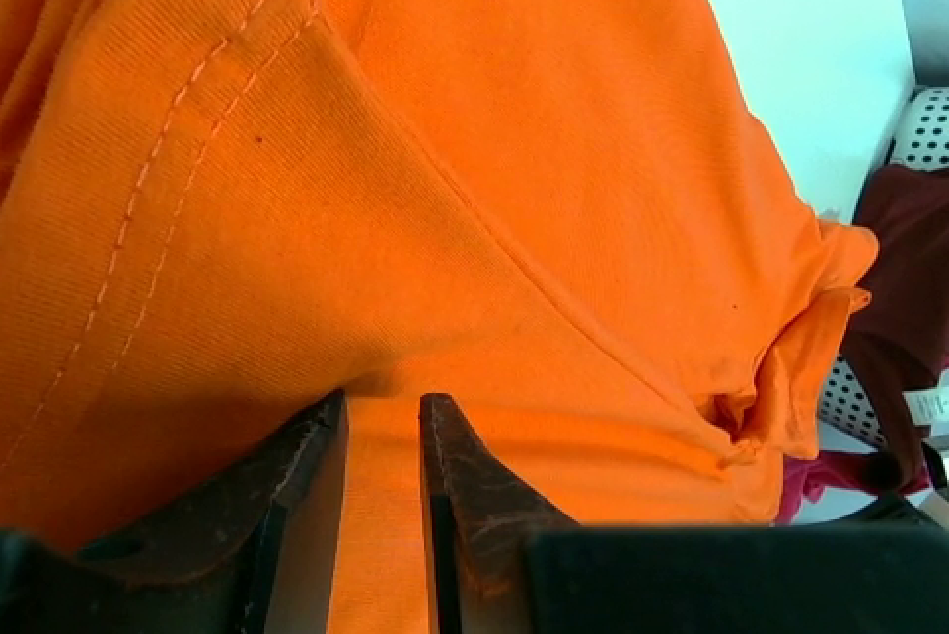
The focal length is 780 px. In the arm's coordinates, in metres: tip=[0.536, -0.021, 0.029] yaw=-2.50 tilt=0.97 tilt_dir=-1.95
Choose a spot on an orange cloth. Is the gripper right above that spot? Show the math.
Orange cloth: pixel (259, 125)
Going straight down, the gripper lands at: (352, 397)
Offset right in the image ≈ -0.023 m
Offset up in the image ≈ 0.057 m
Image right, in the arm's axes = (cos(yaw), sin(yaw)) = (cos(-2.50), sin(-2.50)) = (-0.801, -0.598)
Image up, in the arm's axes = (-sin(yaw), cos(yaw)) = (0.598, -0.801)
Move = offset right · image right + offset up · image up = -0.023 · (-0.801, -0.598) + 0.057 · (0.598, -0.801) = (0.053, -0.032) m
Target = tip + move = (0.536, -0.021) + (0.053, -0.032) = (0.589, -0.053) m
Distance to move = √(0.053² + (-0.032)²) = 0.062 m
Lined up (within 0.02 m)? 0.062 ≥ 0.02, so no
